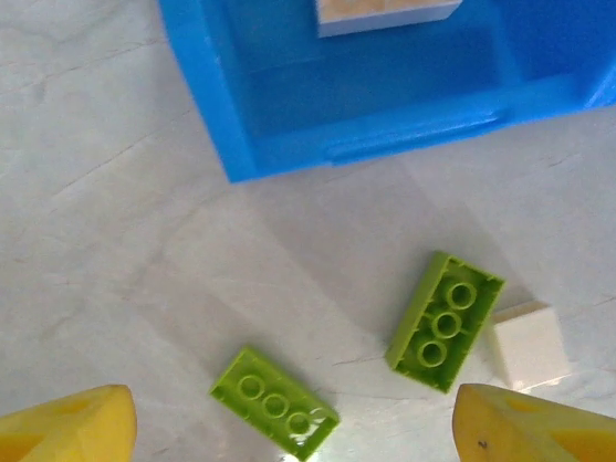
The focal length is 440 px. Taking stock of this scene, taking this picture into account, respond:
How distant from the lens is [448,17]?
8.68 inches

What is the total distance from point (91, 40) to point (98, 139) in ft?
0.16

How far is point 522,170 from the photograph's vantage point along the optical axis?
0.756 ft

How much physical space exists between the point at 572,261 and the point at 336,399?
0.481 ft

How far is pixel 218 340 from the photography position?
0.23 m

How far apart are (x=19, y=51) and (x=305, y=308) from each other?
0.20 meters

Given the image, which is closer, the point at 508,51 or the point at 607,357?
the point at 508,51

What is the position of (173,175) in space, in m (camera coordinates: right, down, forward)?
(-0.070, -0.029, 0.222)

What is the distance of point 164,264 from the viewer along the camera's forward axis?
22.5 cm

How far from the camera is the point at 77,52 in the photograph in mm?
215

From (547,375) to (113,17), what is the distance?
0.936 feet

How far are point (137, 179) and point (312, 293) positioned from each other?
10.8cm

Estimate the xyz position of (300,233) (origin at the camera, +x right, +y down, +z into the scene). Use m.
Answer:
(-0.004, 0.002, 0.227)

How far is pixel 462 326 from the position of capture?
21.8cm

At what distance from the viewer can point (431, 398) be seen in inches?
9.36

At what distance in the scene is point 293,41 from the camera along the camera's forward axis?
0.22m

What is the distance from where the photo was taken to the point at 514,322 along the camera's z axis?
22.1 cm

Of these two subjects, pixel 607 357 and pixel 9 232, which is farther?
pixel 607 357

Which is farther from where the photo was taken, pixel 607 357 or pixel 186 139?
pixel 607 357

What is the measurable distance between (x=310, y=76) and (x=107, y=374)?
190 mm

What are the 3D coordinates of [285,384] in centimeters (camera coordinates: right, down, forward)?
(-1.2, 8.0, 22.4)
